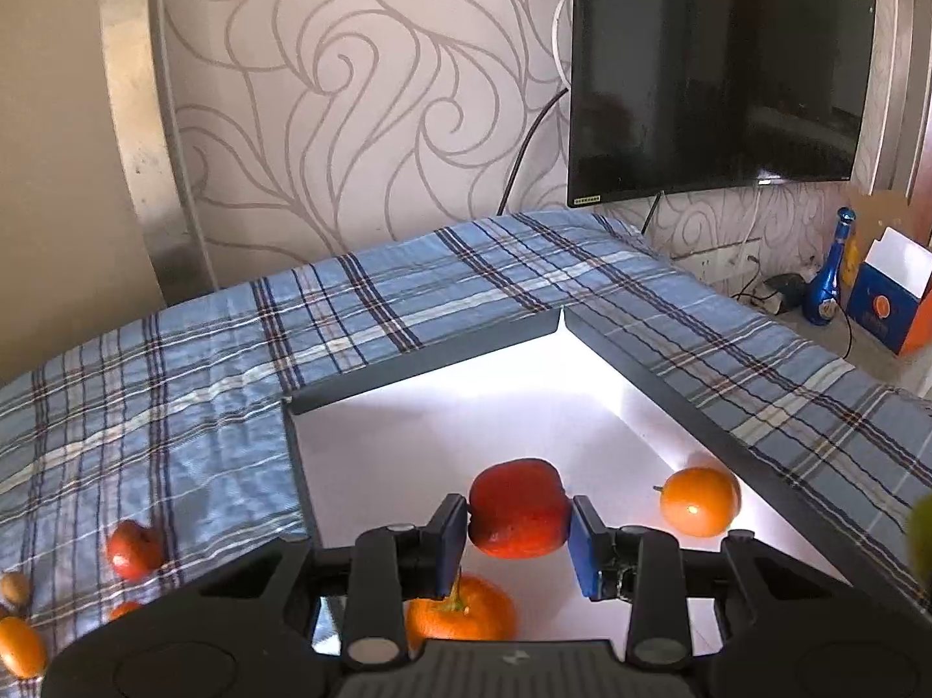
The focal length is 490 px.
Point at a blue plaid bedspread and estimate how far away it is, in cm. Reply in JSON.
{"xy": [163, 402], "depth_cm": 28.7}
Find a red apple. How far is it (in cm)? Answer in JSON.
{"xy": [517, 507], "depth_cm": 13.7}
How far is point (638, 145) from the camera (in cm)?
59.1
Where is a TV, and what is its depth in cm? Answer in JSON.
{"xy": [714, 85], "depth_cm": 58.7}
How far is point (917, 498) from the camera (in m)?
0.207
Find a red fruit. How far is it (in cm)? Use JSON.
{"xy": [135, 549], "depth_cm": 17.5}
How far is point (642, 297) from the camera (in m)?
0.382
